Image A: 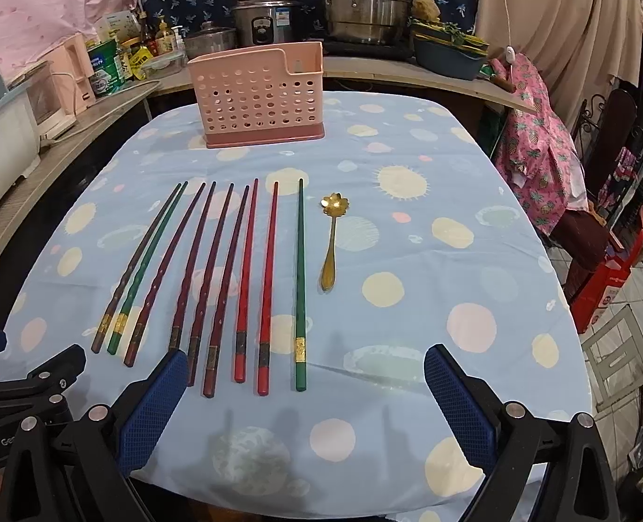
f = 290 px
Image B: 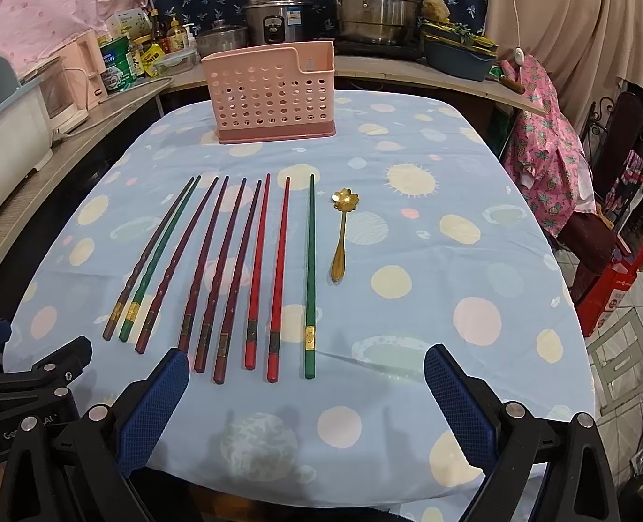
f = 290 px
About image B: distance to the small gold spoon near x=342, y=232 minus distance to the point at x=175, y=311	5 centimeters.
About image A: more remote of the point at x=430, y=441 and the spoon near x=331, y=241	The spoon near x=331, y=241.
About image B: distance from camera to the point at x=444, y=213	30 centimeters.
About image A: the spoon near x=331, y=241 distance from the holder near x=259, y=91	24 centimeters.
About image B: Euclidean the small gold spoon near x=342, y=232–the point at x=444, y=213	12 centimeters.
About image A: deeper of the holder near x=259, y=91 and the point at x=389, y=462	The holder near x=259, y=91.
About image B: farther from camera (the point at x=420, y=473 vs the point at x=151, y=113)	The point at x=151, y=113.
